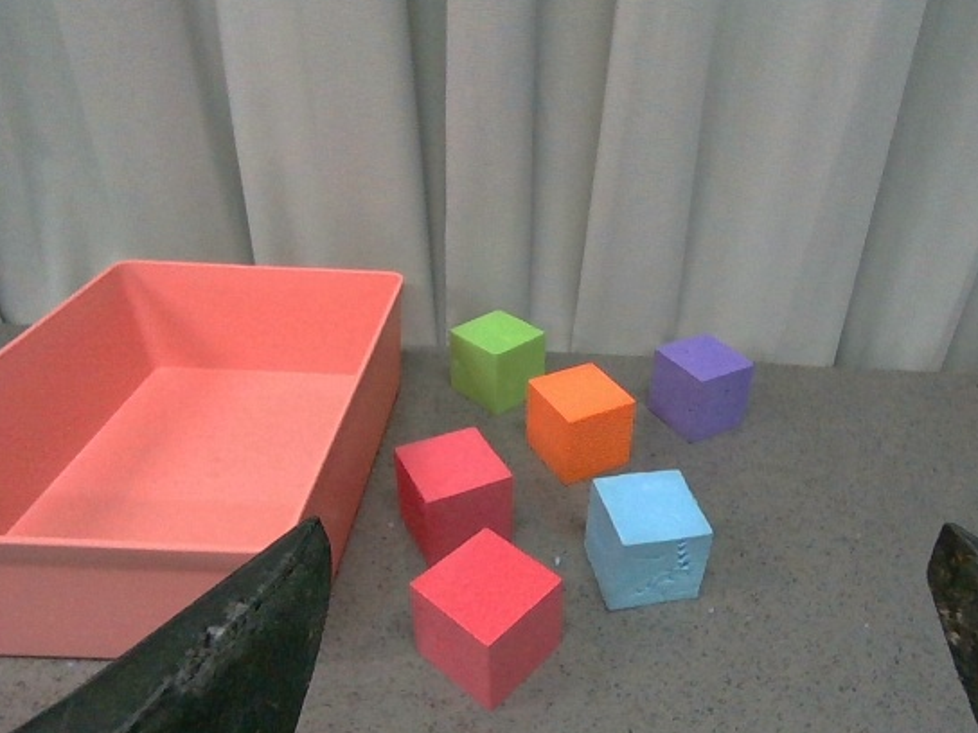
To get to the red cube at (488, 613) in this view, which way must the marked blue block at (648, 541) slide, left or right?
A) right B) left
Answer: B
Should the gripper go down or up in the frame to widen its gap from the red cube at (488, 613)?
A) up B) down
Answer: A
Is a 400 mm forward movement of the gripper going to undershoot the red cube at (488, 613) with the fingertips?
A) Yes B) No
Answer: B
